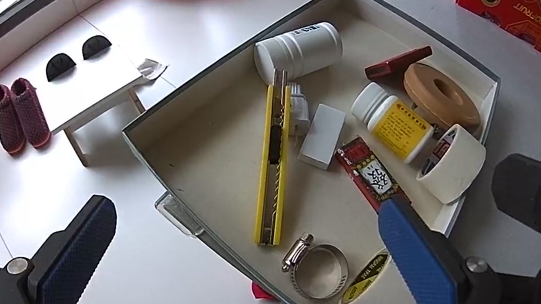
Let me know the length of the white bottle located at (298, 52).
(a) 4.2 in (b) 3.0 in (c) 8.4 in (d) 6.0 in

(b)

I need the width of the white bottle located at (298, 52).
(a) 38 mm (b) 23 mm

(a)

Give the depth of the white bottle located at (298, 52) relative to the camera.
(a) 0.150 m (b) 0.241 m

(b)

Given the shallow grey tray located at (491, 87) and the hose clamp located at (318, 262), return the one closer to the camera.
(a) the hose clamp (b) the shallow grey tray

(a)

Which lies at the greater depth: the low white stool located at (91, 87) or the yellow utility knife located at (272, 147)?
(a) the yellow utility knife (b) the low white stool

(b)

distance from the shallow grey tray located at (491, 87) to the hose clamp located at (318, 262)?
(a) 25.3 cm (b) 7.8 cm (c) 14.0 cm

(a)

